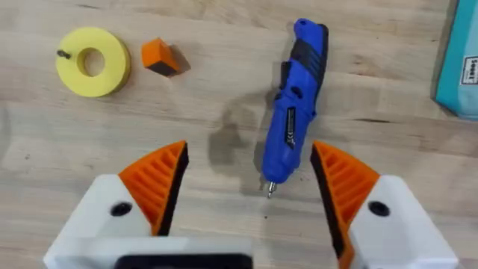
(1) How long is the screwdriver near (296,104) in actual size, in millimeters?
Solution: Best guess, 199mm.
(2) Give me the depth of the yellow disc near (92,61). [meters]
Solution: Maybe 0.361m.
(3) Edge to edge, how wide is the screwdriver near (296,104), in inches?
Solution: Best guess: 2.1in.
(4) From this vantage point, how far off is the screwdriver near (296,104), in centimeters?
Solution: Roughly 32.7cm from the viewpoint.
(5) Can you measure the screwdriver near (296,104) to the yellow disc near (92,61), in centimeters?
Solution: My estimate is 27.2cm.
